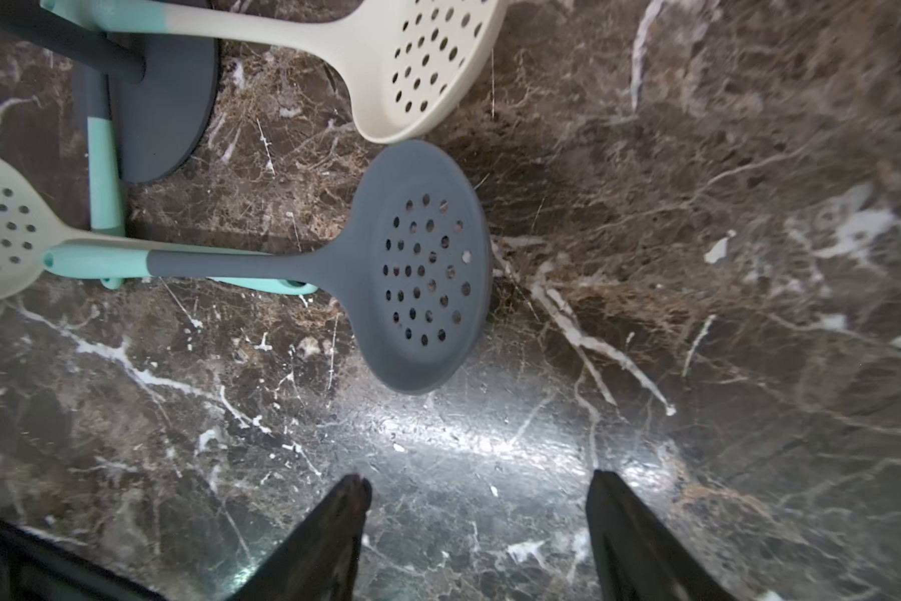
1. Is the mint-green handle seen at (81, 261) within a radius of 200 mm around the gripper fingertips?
Nope
